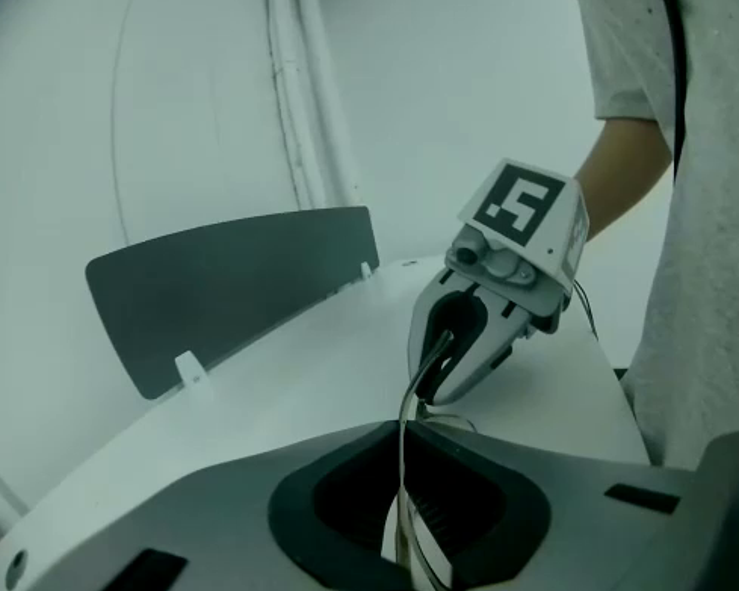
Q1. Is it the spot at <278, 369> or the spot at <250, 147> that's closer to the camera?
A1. the spot at <278, 369>

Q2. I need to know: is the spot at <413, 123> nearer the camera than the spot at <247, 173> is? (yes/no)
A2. no

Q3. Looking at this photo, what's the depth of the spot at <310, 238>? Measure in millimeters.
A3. approximately 645 mm

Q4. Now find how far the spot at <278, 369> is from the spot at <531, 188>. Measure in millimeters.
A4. approximately 385 mm

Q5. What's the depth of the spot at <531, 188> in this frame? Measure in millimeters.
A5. approximately 128 mm

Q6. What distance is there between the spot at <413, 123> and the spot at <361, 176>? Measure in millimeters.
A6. approximately 298 mm

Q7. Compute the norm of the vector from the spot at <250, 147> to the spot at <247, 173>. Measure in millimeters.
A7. approximately 92 mm

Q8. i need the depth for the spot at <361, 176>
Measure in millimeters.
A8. approximately 910 mm

